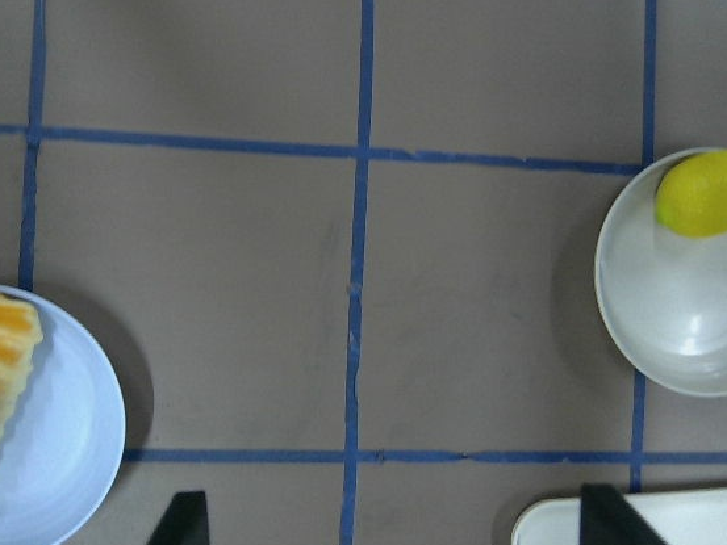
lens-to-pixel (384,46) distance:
47.8 centimetres
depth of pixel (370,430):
48.3 centimetres
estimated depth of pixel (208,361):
46.3 centimetres
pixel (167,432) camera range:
46.1 centimetres
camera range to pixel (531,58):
49.6 centimetres
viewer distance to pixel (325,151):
47.3 centimetres
